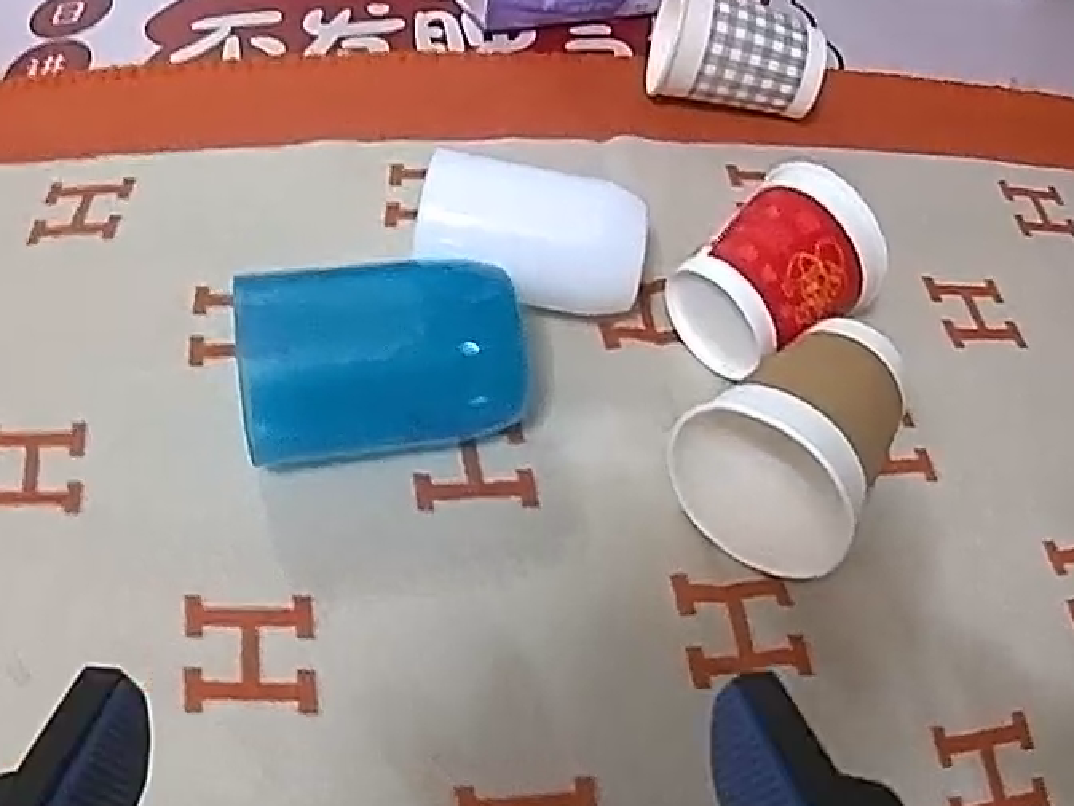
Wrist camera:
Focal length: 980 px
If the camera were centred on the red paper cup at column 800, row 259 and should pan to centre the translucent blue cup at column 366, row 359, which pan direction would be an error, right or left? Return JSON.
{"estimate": "right"}
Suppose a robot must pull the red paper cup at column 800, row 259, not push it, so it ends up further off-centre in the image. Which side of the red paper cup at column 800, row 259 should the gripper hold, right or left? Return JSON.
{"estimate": "right"}
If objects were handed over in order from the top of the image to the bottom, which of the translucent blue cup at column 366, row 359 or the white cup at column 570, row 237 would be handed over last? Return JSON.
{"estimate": "the translucent blue cup"}
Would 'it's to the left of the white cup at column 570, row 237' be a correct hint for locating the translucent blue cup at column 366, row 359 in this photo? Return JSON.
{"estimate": "yes"}
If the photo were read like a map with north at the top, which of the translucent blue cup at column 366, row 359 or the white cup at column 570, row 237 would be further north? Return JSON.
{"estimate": "the white cup"}
